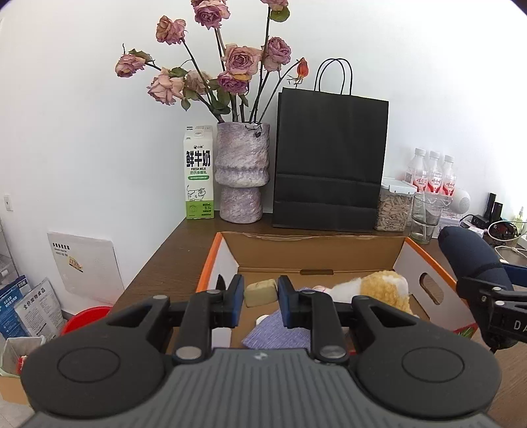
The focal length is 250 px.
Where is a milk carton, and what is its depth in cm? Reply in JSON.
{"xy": [198, 137], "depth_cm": 55.5}
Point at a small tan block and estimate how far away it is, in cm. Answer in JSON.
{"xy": [260, 295], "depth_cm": 13.5}
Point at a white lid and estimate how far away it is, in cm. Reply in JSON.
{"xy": [396, 186], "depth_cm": 53.7}
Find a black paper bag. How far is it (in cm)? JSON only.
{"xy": [330, 137], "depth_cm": 52.3}
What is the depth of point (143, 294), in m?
0.335
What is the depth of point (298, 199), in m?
0.570
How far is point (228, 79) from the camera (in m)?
0.398
